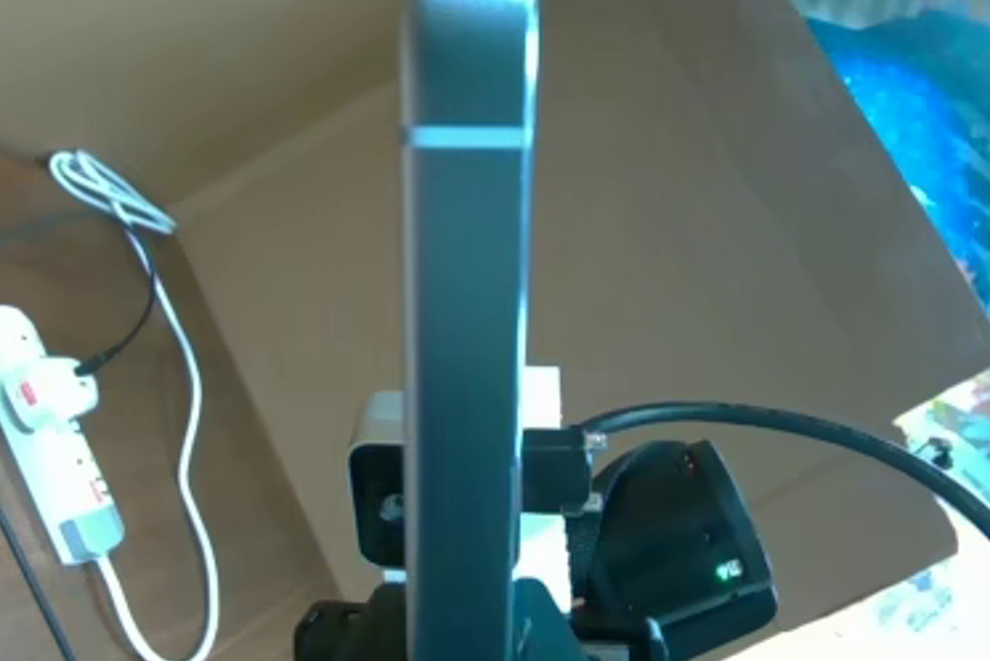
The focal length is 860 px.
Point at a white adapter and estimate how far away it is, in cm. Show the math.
Position in the image: (38, 388)
Edge pixels: (4, 305), (111, 551)
Size in the image = √((111 − 4)² + (551 − 305)²) = 268 px
Real size ≈ 20.4 cm
Depth = focal length × real size / size in the image = 860 × 20.4 / 268 = 65.5 cm
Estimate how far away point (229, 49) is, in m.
0.843
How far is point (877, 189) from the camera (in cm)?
91.2
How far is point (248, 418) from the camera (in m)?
1.021
